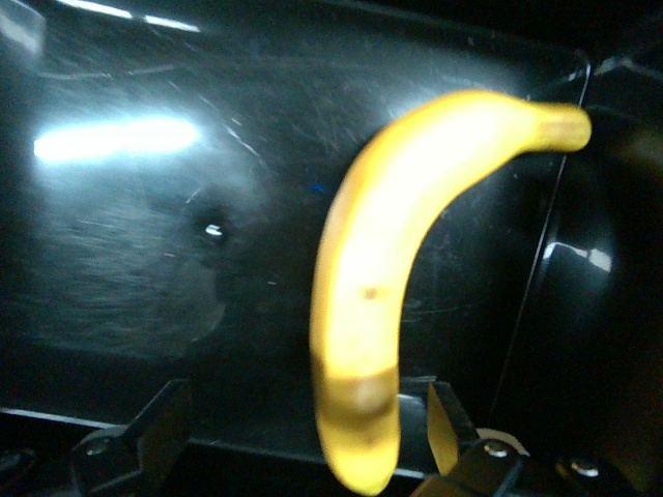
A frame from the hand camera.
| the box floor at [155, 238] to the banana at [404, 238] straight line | 12 centimetres |
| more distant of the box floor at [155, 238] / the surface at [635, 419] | the box floor at [155, 238] |
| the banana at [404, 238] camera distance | 15 centimetres |
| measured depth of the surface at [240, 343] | 20 centimetres |
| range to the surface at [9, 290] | 19 centimetres |
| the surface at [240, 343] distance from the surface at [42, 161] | 12 centimetres |
